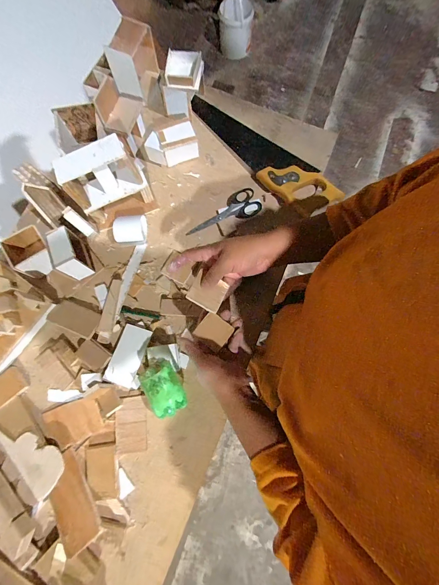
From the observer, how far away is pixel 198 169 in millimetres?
573

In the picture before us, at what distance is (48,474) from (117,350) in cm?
20.3

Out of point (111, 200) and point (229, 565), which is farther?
point (229, 565)

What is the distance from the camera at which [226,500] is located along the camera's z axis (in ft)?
3.872

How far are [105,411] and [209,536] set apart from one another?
1100mm

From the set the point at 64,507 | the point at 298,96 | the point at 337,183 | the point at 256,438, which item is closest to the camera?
the point at 256,438

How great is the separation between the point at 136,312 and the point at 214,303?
0.586 feet

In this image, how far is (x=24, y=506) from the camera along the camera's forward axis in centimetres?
39.5

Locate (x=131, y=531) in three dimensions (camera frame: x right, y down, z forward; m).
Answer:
(-0.139, 0.379, 0.430)

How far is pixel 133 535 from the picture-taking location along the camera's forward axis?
1.409 ft

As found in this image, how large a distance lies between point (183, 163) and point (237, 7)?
81.78 inches

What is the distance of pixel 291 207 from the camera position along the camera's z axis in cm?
54.2

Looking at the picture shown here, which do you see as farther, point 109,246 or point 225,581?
point 225,581

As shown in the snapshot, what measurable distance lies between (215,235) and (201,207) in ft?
0.240

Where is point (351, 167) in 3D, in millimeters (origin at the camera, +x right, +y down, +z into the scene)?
(736, -694, 1505)

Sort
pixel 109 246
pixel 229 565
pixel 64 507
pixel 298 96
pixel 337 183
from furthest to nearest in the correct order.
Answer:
pixel 298 96
pixel 337 183
pixel 229 565
pixel 109 246
pixel 64 507

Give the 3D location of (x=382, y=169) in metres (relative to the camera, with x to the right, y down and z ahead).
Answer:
(0.909, -0.686, 1.515)

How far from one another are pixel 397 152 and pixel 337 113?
0.428 meters

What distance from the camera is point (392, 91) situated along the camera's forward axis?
178.5 cm

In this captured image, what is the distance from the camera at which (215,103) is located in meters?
0.613

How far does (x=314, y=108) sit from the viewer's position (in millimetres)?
1690

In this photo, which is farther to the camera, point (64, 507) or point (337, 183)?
point (337, 183)

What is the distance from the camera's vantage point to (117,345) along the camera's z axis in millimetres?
482
